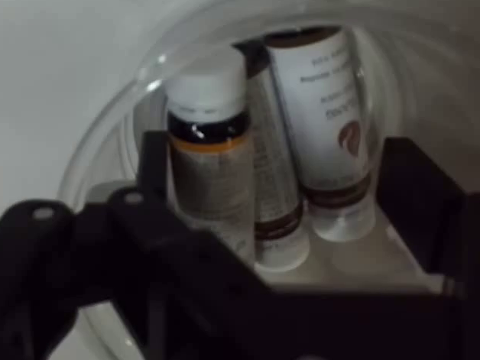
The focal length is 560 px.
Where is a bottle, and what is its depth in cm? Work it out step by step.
Pixel: (312, 57)
Endpoints: (291, 142), (362, 125)
Span in pixels = sqrt((362 - 291)**2 + (142 - 125)**2) = 73 px
Physical span ~ 2.2 cm
Distance from the camera = focal length * physical span / span in pixels = 560 * 2.2 / 73 = 16.9 cm
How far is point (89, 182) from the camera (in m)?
0.21
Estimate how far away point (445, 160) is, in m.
0.20
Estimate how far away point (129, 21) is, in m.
0.18
